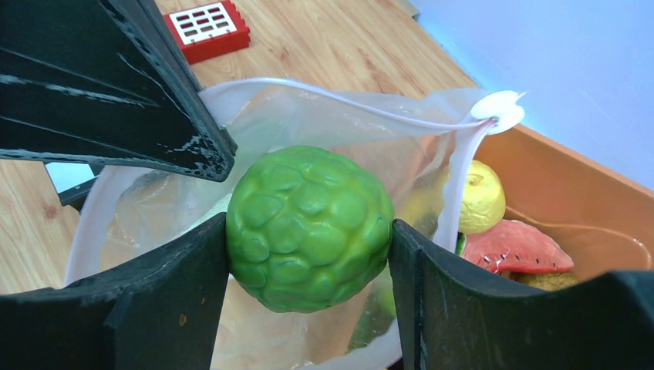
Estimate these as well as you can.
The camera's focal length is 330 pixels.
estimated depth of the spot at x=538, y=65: 0.467 m.
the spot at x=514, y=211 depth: 0.377 m.
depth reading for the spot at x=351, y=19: 0.540 m.
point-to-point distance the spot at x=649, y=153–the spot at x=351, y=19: 0.453 m.
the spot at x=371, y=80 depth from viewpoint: 0.499 m.
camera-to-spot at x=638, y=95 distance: 0.396 m.
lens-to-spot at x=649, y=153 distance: 0.418 m.
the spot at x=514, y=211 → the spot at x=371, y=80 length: 0.268 m.
